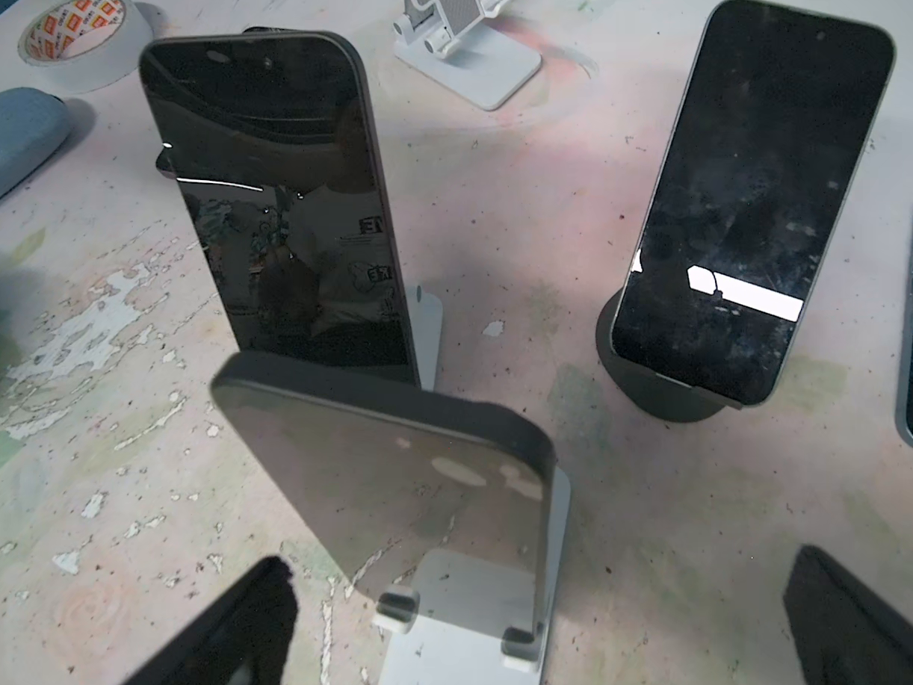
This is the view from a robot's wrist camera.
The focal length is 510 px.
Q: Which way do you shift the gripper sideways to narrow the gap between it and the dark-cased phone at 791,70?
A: right
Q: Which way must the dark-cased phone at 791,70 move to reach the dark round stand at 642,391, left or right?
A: left
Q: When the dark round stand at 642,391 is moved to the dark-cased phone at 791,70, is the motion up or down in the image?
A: up
